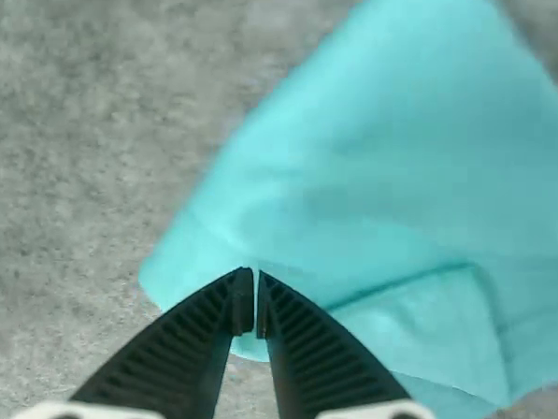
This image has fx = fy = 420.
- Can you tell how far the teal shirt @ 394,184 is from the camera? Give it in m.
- 0.148 meters
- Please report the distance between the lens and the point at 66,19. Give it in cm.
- 13.9 centimeters
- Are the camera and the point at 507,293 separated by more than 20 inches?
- no
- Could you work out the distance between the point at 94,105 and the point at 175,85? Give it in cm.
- 3.1 centimeters
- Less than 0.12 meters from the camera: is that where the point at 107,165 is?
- no
